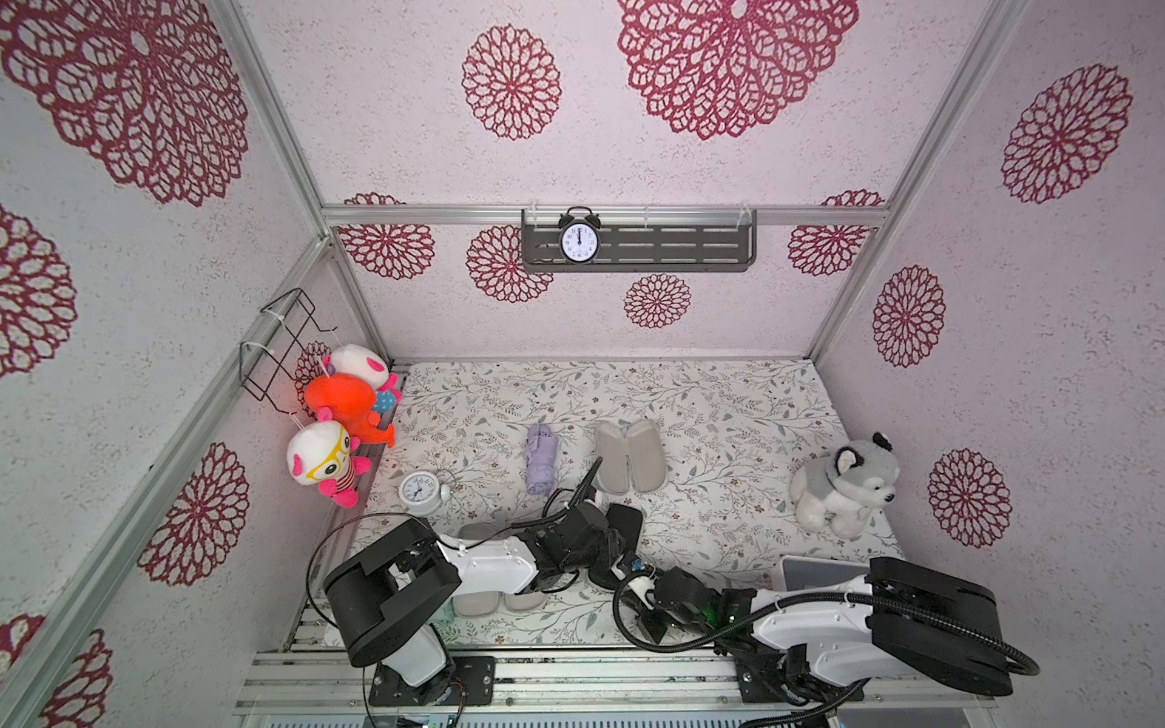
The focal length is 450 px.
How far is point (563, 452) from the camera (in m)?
1.05
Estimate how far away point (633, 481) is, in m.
0.99
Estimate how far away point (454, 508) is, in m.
0.96
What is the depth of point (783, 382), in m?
1.20
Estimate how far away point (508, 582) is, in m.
0.60
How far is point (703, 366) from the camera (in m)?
1.24
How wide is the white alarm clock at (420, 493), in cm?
8.8
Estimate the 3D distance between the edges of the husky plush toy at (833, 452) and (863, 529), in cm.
20.3
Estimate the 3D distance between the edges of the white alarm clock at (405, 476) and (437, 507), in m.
0.10
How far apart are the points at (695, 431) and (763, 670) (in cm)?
51.0
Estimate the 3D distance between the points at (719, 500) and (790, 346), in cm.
54.7
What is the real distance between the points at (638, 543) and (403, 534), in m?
0.52
